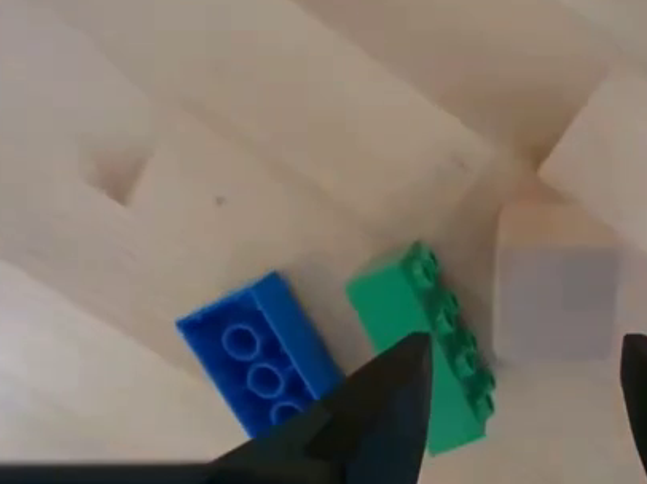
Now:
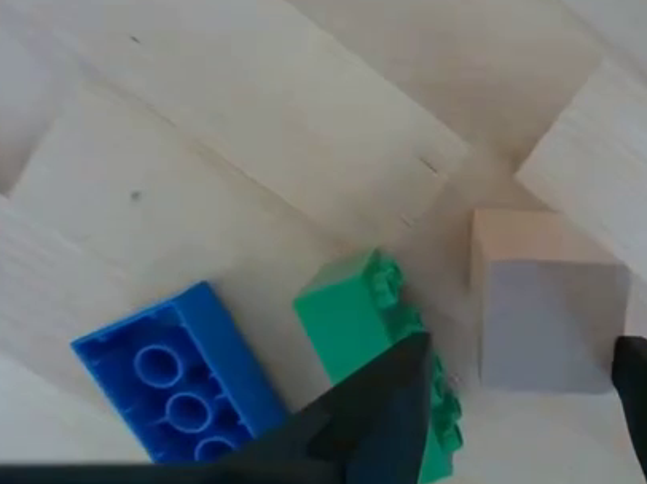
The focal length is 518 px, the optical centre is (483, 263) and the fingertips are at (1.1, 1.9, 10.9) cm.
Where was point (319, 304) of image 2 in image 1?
[366, 289]
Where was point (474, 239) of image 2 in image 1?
[497, 231]
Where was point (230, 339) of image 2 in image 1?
[296, 320]
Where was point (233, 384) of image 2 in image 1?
[299, 358]
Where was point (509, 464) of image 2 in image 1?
[537, 429]
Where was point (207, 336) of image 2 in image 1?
[278, 318]
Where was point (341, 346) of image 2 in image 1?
[385, 324]
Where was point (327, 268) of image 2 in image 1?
[374, 258]
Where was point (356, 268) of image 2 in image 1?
[396, 258]
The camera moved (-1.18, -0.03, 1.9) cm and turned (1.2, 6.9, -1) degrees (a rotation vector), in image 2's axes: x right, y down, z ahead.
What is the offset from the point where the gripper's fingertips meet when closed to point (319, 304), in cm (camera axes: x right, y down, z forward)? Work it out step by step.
In image 1: (366, 289)
Lens distortion: small
Without the rotation = (366, 289) rotated by (-1.2, -6.9, 1) degrees = (298, 298)
Parallax in x = 298 - 319 = -21 px
Pixels from centre = 298 - 483 = -185 px
Depth = (focal length × move right - pixels from centre × move ahead) / parallax = (518 × (-1.18) - (-185) × 1.9) / (-21) = (-611.24 - (-351.5)) / (-21) = -259.74 / (-21) = 12.4 cm
Right of the camera = (x - centre x) × depth / focal length = (319 - 483) × 12.4 / 518 = -3.9 cm
Down from the camera = (y - centre y) × depth / focal length = (304 - 263) × 12.4 / 518 = 1.0 cm
From the fingertips = (right, down, depth) - fingertips = (-3.9, 1.0, 12.4) - (1.1, 1.9, 10.9) = (-5.0, -0.9, 1.5) cm
Between the fingers? no
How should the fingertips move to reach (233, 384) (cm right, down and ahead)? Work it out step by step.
In image 1: (299, 358)
Lens distortion: small, but there's too little parallax to triangulate reliably
Depth by eye ≈ 14.4 cm
Right of the camera = (x - centre x) × depth / focal length = (233 - 483) × 14.4 / 518 = -6.9 cm
Down from the camera = (y - centre y) × depth / focal length = (384 - 263) × 14.4 / 518 = 3.4 cm
From the fingertips = (right, down, depth) - fingertips = (-6.9, 3.4, 14.4) - (1.1, 1.9, 10.9) = (-8.0, 1.5, 3.5) cm
Between the fingers? no
